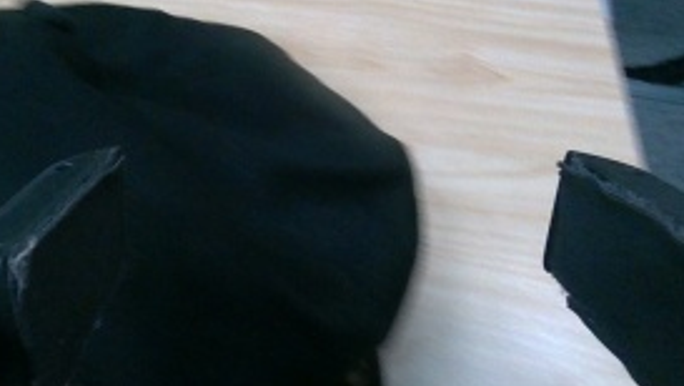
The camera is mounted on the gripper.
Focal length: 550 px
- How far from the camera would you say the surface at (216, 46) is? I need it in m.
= 0.265
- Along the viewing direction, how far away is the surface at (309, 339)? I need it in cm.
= 19.0
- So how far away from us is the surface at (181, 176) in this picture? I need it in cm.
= 21.6
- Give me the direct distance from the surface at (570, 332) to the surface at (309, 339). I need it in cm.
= 10.0
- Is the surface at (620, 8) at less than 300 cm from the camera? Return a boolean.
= True
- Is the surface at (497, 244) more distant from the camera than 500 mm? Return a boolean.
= False
